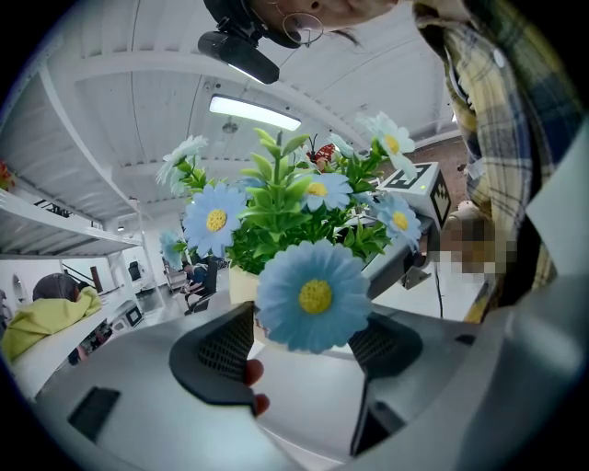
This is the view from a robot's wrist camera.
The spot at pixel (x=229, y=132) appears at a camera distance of 229.7 cm.
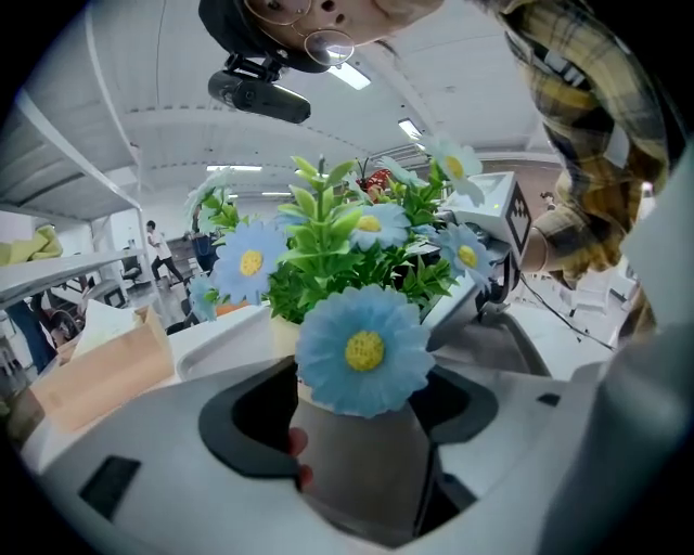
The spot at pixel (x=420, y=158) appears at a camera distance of 338.8 cm.
